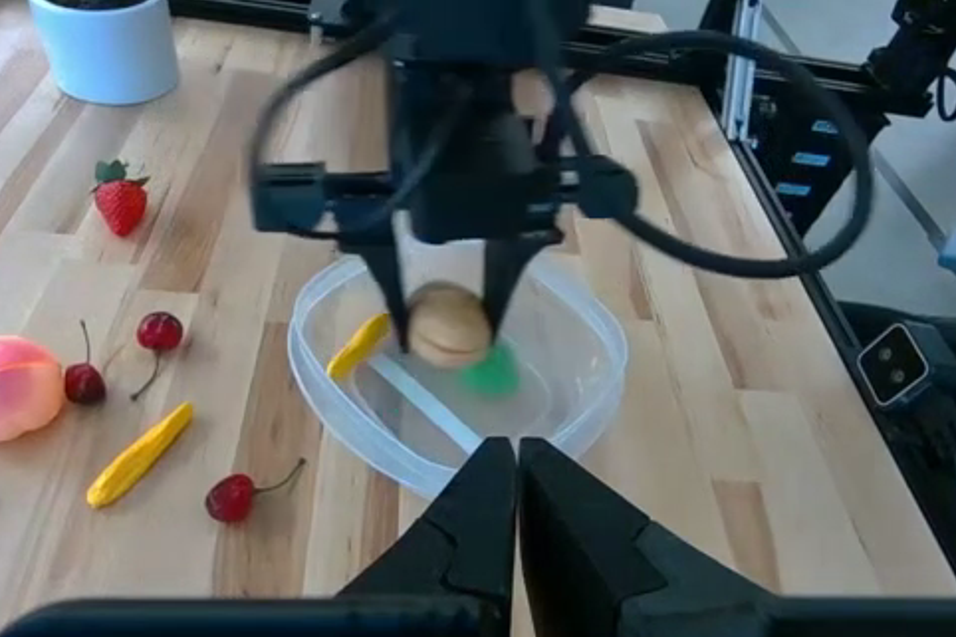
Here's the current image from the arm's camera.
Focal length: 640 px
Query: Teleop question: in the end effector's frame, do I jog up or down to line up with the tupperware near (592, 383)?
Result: down
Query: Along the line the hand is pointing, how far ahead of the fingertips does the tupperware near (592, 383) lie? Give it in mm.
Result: about 284mm
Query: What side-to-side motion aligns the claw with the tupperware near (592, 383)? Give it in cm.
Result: 6.8cm right
